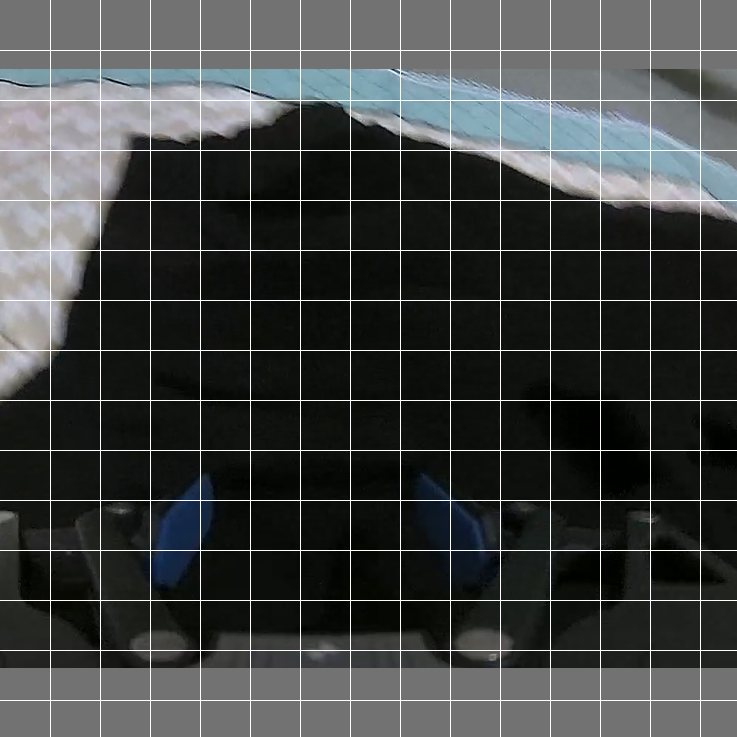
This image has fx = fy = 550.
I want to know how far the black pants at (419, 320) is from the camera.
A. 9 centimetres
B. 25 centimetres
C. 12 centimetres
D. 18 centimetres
B.
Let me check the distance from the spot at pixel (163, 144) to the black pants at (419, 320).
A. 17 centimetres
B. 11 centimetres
A.
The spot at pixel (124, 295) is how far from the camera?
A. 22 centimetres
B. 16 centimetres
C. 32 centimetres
A.
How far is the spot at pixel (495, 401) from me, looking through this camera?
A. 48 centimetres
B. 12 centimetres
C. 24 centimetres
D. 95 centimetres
C.
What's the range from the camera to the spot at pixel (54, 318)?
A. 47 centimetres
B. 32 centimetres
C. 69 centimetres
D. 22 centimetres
D.
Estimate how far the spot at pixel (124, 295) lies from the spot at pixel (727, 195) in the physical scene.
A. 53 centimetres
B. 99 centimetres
A.
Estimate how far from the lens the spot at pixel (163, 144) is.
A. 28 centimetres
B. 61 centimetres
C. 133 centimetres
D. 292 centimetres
A.
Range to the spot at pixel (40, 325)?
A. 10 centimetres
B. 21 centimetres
B.
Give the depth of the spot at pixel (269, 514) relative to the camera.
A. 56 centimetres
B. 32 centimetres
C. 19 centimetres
C.
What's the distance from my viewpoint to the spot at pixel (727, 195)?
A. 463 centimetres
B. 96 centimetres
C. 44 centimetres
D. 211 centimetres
C.
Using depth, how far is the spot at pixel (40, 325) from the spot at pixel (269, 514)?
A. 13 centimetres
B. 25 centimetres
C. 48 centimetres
A.
